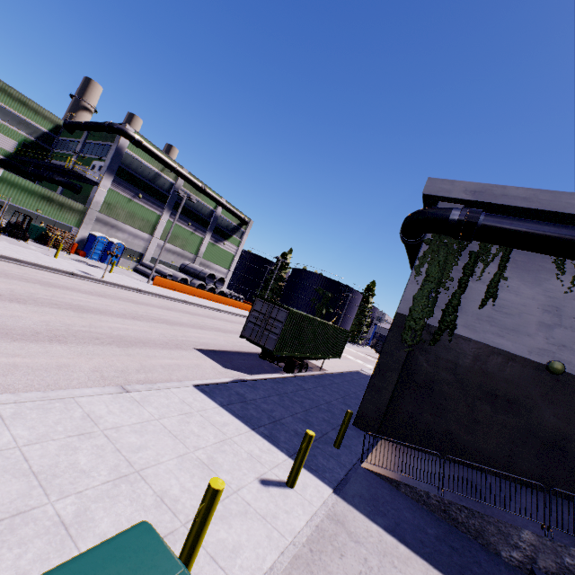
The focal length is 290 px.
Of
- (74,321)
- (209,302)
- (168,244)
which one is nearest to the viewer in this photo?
(74,321)

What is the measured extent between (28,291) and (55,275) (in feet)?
19.4

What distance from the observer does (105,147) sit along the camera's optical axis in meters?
32.8

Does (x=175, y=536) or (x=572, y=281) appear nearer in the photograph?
(x=175, y=536)

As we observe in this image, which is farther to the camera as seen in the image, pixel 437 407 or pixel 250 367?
pixel 250 367

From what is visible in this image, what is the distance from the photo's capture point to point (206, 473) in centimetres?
547

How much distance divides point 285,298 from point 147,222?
123 ft

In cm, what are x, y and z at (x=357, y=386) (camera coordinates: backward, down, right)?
(-1994, 688, 483)

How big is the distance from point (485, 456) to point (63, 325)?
51.4 ft

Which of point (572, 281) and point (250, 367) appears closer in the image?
point (572, 281)

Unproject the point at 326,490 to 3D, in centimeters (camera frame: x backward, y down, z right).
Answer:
(-652, 459, 89)

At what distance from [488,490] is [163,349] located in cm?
1227

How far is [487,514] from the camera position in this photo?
7012 mm

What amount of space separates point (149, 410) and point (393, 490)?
22.0ft

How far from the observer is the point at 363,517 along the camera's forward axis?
6.16 meters

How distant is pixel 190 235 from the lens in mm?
42531

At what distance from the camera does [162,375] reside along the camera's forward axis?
31.6 feet

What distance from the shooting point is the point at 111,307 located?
15602 millimetres

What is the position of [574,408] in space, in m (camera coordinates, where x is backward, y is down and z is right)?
(-9.22, 3.87, 9.20)

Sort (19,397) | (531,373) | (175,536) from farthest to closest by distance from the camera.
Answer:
1. (531,373)
2. (19,397)
3. (175,536)

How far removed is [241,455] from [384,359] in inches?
283

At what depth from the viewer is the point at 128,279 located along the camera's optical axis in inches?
1034

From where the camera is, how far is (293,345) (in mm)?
15664
